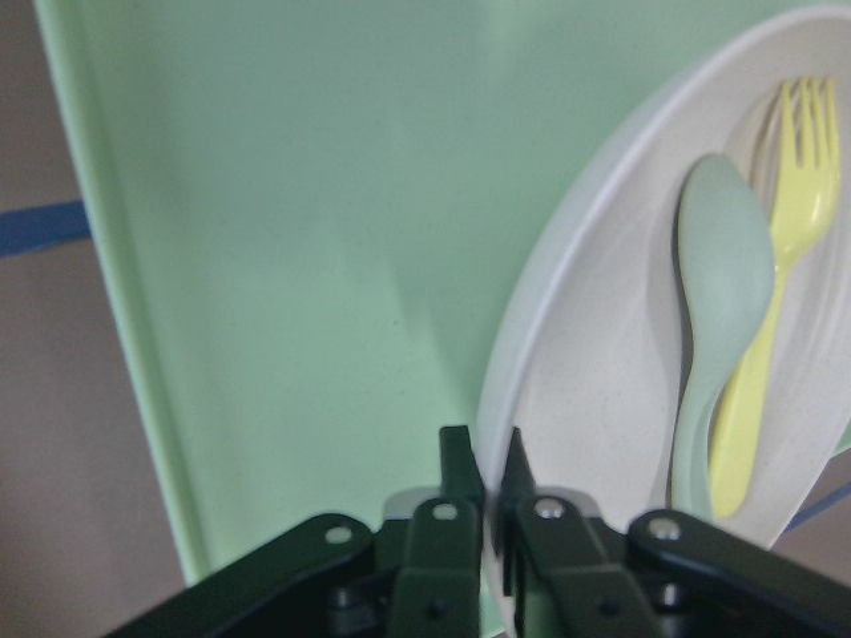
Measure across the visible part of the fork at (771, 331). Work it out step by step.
Physical size ≈ 15.0 cm
Opposite edges: (737, 509), (820, 87)
Apparent size = √((820 − 737)² + (509 − 87)²) = 430 px
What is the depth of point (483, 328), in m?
0.21
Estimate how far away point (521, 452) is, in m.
0.14
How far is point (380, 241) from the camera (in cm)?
18.4
